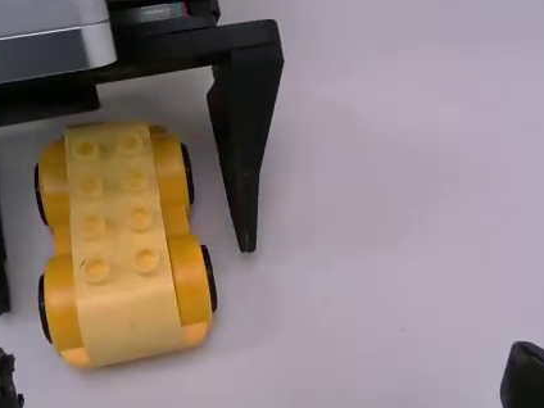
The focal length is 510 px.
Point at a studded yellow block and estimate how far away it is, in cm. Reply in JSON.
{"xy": [127, 286], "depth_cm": 16.3}
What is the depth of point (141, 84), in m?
0.26
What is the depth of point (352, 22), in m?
0.29
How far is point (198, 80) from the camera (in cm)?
26.1
